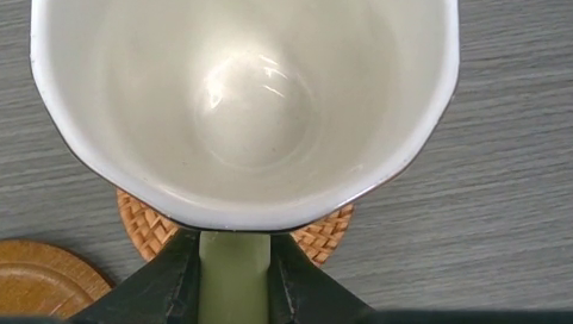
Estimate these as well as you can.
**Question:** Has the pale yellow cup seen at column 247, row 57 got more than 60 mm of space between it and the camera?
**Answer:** yes

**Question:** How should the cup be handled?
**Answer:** Keep it upright and grip it gently

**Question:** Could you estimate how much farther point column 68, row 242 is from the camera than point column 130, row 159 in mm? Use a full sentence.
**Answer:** In this image, point column 68, row 242 is behind point column 130, row 159 by roughly 126 mm.

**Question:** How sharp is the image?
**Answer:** The image is slightly soft, with the gripper at the bottom edge looking blurry.

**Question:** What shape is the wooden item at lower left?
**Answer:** Round, like a disc

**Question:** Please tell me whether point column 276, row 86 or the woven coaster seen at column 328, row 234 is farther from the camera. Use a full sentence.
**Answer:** In terms of distance to the camera, between point column 276, row 86 and the woven coaster seen at column 328, row 234 the larger belongs to the woven coaster seen at column 328, row 234.

